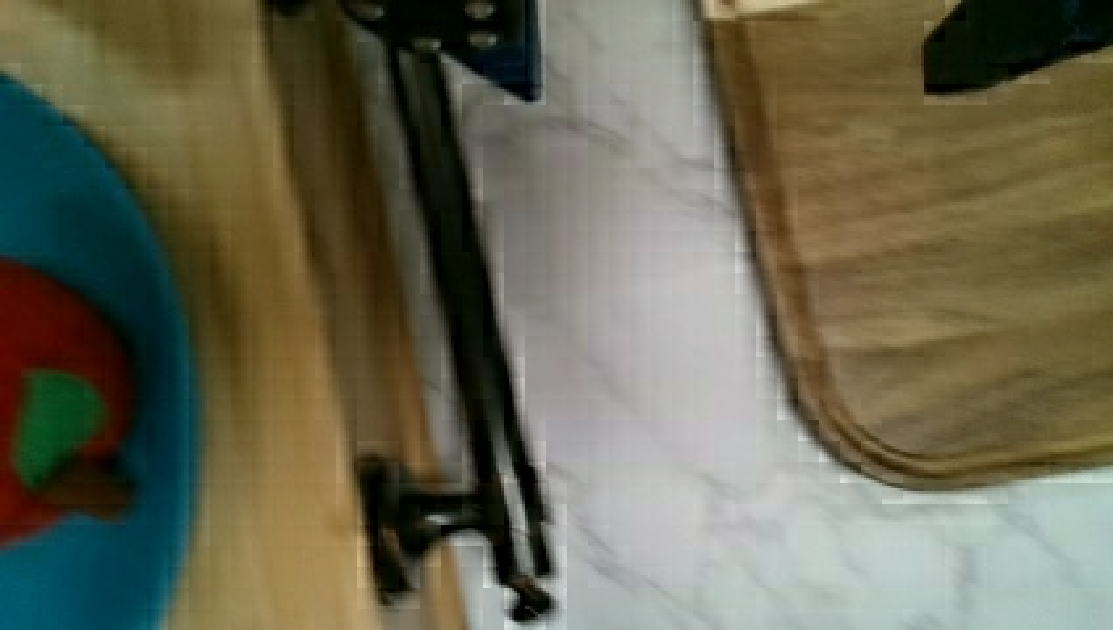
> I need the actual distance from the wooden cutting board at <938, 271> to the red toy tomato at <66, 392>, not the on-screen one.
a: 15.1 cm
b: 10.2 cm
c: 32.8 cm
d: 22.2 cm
c
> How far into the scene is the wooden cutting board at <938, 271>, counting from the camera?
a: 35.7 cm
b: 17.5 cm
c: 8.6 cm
a
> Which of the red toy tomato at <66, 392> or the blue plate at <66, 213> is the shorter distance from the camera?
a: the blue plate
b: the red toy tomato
b
